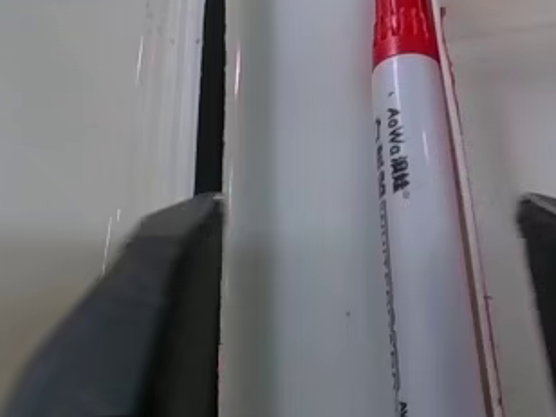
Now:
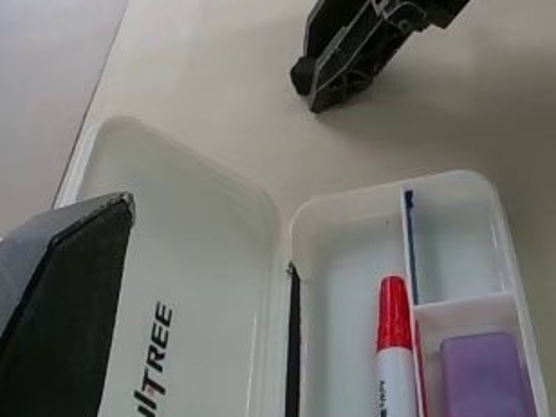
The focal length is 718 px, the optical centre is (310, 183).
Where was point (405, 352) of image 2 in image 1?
[425, 62]
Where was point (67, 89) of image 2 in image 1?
out of view
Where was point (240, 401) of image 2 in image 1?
[115, 151]
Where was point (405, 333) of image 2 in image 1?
[422, 30]
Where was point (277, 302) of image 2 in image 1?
out of view
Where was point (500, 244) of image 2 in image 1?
out of view
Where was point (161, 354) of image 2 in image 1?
out of view
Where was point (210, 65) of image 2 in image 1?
out of view
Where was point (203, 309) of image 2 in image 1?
out of view
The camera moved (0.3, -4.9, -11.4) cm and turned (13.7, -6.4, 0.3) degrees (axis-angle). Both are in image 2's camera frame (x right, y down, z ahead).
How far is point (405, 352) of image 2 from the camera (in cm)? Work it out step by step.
Same point in image 1: (425, 62)
Lens distortion: small
Corrected for the turn = (425, 62) rotated by (-13.7, 6.4, -0.3) degrees = (507, 233)
Disparity in y = 233 - 352 = -119 px
Pixels from centre = 233 - 183 = 50 px
Depth = (focal length * move down - pixels from centre * move ahead) / disparity = (718 * (-4.9) - 50 * (-11.4)) / (-119) = (-3518.2 - (-570)) / (-119) = -2948.2 / (-119) = 24.8 cm
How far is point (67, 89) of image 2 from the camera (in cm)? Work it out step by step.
Same point in image 1: out of view, so can't triangulate
Depth by eye ≈ 44.9 cm
